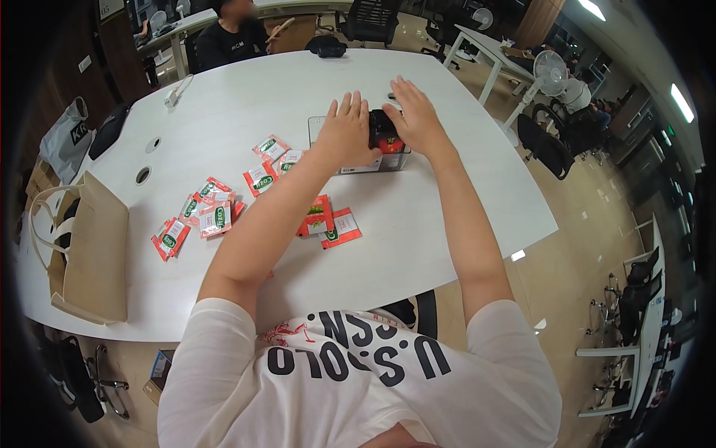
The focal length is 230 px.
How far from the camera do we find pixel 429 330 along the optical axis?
50.3 centimetres

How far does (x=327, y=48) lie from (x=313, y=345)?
0.93m

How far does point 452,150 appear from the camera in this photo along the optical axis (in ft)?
1.19

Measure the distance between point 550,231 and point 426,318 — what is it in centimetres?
47.1

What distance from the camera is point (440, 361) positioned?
0.24m

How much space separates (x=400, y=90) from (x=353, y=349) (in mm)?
450

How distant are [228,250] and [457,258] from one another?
0.36m

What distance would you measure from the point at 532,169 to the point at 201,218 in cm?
209.4

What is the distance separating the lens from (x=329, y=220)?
1.380ft

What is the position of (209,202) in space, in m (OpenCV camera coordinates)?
(-0.310, -0.041, 0.387)

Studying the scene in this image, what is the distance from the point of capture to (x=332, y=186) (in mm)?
480

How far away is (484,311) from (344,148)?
322mm

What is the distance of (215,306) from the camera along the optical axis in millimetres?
216

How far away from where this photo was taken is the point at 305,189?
12.07 inches

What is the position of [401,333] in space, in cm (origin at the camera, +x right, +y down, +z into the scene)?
(5.5, 15.7, 29.3)

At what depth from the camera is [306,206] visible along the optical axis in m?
0.32

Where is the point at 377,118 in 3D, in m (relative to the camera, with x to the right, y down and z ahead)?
(0.031, -0.213, 0.433)

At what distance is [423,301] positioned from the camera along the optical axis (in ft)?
1.71
